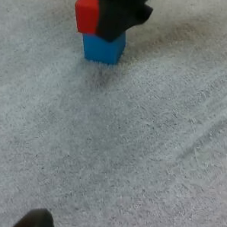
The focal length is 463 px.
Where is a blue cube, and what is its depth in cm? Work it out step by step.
Position in the image: (104, 49)
Edge pixels: (83, 50), (123, 48)
Span in pixels = sqrt((123 - 83)^2 + (50 - 48)^2) = 40 px
Actual span ≈ 4.6 cm
Distance = focal length * actual span / span in pixels = 463 * 4.6 / 40 = 53.2 cm
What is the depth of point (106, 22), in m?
0.461
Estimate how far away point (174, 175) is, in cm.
44.3
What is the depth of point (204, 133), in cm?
47.8
